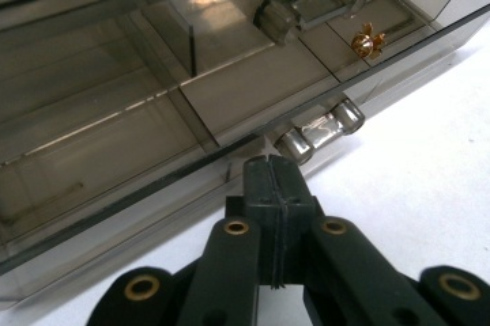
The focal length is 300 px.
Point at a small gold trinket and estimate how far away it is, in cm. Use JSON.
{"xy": [368, 44], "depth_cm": 14.4}
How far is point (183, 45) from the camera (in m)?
0.073
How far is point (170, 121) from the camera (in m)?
0.123
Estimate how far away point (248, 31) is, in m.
0.083
